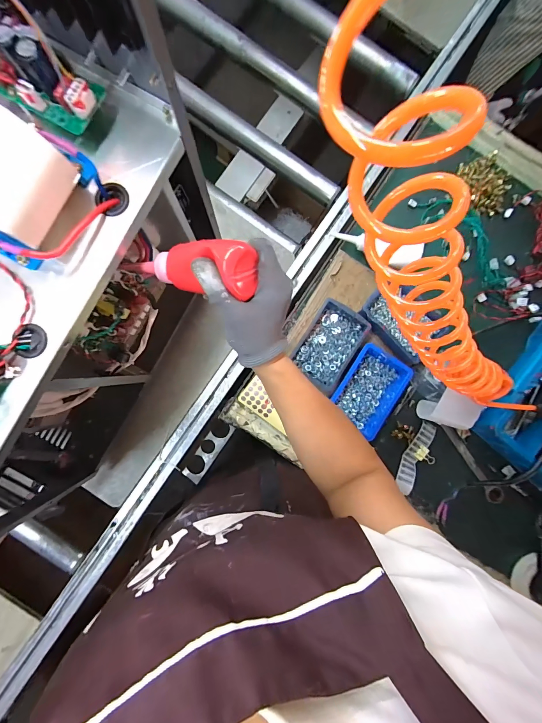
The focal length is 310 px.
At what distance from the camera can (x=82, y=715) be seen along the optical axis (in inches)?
6.53

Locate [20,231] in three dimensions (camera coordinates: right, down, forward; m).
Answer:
(-0.188, -0.098, 0.230)

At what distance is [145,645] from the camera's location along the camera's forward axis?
186mm

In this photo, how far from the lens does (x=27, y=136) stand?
8.48 inches

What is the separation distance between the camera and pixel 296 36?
1.281m

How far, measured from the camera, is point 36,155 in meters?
0.220

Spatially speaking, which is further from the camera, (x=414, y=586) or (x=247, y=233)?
(x=247, y=233)

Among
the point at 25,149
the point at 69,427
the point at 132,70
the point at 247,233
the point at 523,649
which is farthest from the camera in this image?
the point at 247,233

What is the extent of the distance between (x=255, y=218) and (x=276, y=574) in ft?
1.940

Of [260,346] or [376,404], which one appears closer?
[260,346]

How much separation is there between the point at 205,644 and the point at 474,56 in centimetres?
117.3

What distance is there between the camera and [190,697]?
0.150 meters

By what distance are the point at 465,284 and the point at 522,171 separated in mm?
245

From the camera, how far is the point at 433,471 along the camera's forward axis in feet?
1.881

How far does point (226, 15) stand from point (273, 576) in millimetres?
1913

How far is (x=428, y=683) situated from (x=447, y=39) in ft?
3.353

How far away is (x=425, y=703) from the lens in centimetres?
15.2

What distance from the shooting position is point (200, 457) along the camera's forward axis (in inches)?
25.28

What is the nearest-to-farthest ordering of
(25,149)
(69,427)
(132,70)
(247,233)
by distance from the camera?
(25,149), (132,70), (69,427), (247,233)

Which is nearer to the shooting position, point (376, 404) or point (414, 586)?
point (414, 586)

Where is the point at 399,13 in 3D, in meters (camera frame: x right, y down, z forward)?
(0.282, -0.762, 0.668)

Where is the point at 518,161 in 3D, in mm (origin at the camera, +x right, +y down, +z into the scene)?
(489, -396, 606)

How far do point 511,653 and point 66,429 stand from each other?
633 millimetres
